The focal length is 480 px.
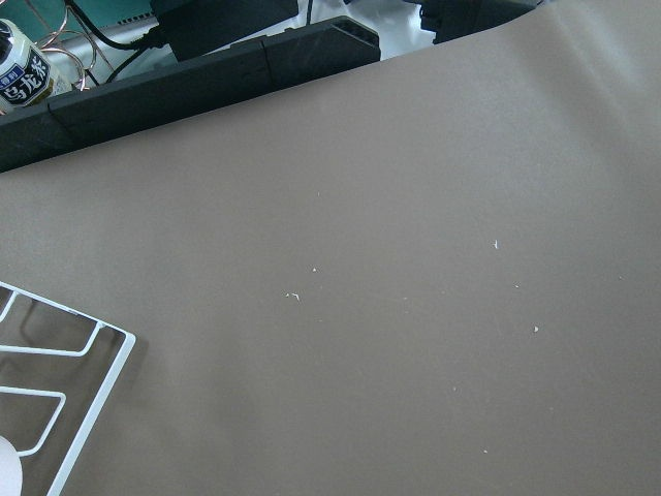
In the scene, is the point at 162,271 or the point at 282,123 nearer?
the point at 162,271

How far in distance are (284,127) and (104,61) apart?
0.269 meters

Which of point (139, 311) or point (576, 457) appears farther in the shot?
point (139, 311)

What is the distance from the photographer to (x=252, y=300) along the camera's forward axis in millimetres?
376

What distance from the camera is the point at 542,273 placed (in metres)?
0.372

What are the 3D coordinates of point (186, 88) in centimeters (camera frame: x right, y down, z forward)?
(-12.4, -13.9, 41.2)

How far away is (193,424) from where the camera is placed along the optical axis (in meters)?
0.346

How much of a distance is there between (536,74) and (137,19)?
444 mm

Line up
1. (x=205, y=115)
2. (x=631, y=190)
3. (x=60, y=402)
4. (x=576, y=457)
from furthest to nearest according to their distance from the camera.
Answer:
(x=205, y=115), (x=631, y=190), (x=60, y=402), (x=576, y=457)

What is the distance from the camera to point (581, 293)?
36.5cm

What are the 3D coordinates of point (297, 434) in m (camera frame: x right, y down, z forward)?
(-0.023, 0.130, 0.341)

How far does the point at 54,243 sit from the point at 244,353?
0.189 metres

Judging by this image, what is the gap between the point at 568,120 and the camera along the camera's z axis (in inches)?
16.47

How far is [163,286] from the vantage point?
1.256 ft

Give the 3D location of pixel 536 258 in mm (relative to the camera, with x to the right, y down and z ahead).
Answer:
(161, 6, 377)

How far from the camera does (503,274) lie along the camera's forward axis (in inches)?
14.71

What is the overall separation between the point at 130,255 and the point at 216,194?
0.086 m

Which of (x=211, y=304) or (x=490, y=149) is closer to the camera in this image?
(x=211, y=304)

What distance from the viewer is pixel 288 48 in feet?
1.342

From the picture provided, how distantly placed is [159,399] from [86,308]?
96 millimetres

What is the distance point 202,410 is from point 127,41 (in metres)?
0.444

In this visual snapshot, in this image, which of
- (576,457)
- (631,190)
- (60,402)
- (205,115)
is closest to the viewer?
(576,457)

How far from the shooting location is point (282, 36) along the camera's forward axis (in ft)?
1.322
